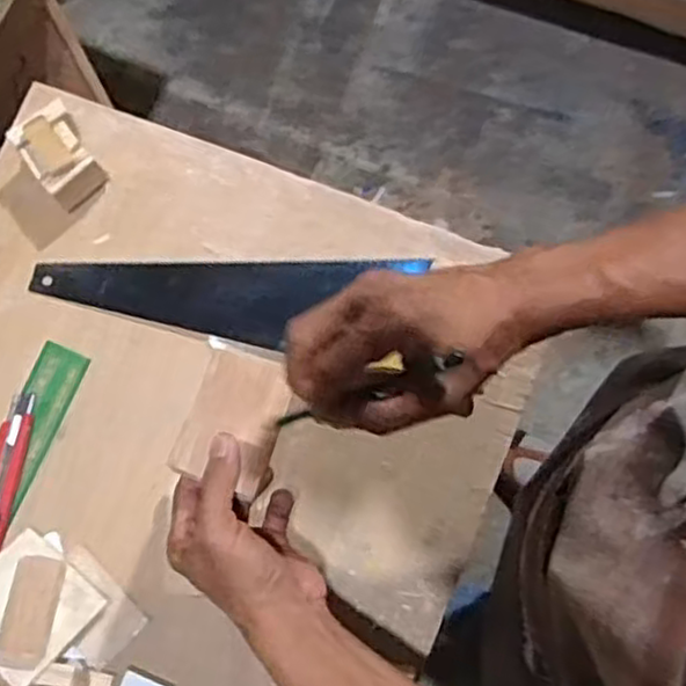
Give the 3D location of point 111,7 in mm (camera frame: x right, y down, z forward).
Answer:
(-493, -708, 1717)

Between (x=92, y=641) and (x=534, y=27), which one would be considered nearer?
(x=92, y=641)

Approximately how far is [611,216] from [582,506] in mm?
1256

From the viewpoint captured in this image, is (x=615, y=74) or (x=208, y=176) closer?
(x=208, y=176)

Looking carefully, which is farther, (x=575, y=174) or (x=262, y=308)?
(x=575, y=174)

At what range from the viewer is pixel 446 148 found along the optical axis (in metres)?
1.61

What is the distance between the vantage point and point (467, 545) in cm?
66.9

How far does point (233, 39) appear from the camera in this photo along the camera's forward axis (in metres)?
1.68

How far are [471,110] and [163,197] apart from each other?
1.04 meters

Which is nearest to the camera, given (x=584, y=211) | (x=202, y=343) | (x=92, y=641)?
(x=92, y=641)

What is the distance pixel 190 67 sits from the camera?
1669 mm

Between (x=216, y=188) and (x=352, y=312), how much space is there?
35.2 centimetres

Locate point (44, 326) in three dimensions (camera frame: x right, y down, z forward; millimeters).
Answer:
(-268, -15, 703)

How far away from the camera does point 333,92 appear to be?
1666mm

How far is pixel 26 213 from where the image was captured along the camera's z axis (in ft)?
2.42

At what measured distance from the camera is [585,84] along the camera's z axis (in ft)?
5.35

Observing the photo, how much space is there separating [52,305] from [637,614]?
0.55 metres

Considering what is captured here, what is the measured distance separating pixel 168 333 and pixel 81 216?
0.14 metres

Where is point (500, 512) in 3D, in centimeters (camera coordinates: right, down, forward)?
(26.5, 29.4, 142.0)

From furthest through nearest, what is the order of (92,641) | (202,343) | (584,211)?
1. (584,211)
2. (202,343)
3. (92,641)

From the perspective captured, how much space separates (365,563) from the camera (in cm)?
66.2

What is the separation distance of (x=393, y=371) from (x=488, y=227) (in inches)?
46.71

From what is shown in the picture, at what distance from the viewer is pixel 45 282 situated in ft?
2.35
